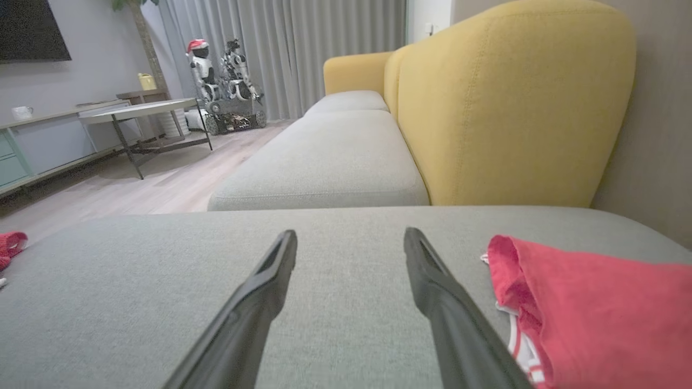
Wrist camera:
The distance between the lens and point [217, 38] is 332 cm.
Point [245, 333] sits 7 cm from the camera.
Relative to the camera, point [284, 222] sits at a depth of 43 cm.
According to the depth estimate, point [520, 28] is 40 cm from the camera.
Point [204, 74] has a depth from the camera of 318 cm.
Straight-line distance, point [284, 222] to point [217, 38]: 399 cm.
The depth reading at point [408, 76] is 104 cm.
